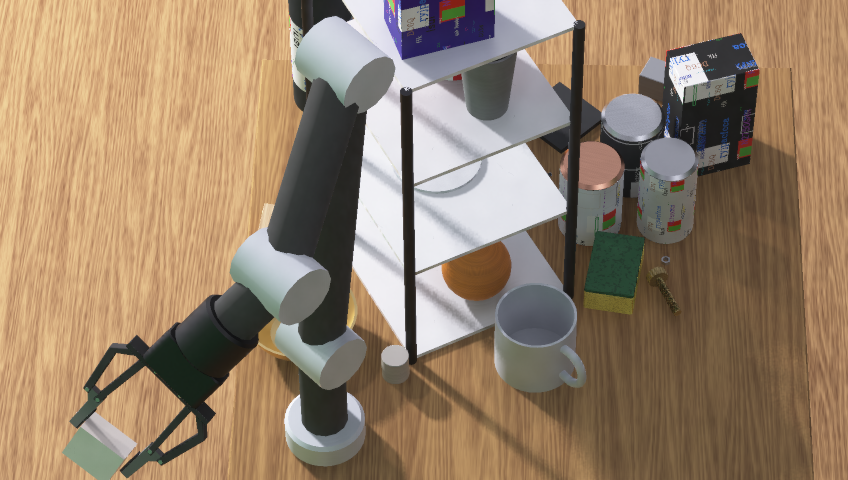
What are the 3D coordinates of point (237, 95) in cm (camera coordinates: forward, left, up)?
(495.1, 28.1, 21.8)

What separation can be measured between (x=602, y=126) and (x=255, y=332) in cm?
71.9

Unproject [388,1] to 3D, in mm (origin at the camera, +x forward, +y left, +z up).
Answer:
(3389, 37, 246)

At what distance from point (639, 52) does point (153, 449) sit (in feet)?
6.089

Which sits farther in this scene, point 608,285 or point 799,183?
point 799,183

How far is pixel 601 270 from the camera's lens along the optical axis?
375.8 cm

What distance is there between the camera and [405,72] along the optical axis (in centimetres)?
338.8

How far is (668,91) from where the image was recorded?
3.828 m

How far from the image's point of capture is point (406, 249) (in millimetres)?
3562

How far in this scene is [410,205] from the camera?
350.4cm

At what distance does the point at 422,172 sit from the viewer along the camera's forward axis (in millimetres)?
3500

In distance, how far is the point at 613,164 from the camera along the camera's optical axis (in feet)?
12.344

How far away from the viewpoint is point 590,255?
3820 mm

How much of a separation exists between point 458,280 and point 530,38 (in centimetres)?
40.9

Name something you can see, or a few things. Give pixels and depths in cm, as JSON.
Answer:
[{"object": "bolt", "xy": [659, 280], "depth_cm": 377.6}, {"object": "box", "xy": [712, 100], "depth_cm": 379.2}]

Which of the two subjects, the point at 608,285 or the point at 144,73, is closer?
the point at 608,285

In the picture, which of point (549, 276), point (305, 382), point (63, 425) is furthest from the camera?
point (63, 425)

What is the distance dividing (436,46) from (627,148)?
46.9cm
